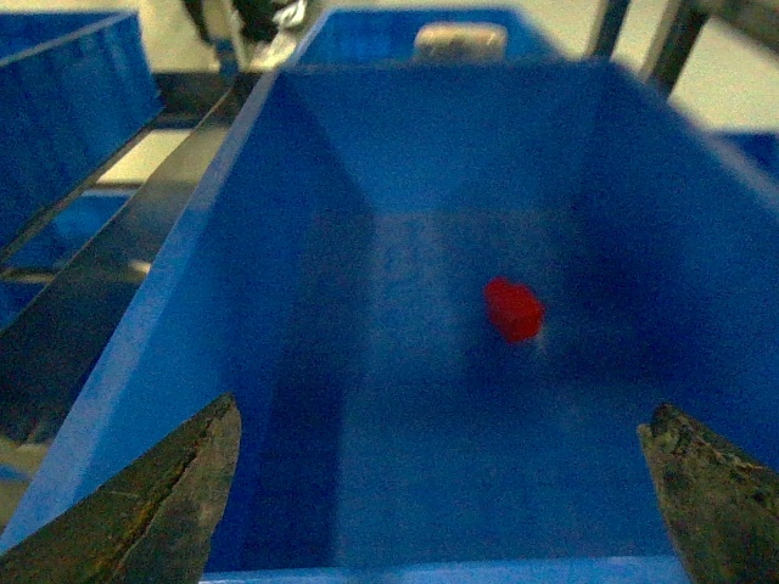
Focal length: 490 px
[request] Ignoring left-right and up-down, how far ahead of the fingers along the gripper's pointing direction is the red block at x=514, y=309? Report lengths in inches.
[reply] 11.3 in
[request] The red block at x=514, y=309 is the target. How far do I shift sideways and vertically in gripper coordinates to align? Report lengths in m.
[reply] Right 0.087 m, then down 0.147 m
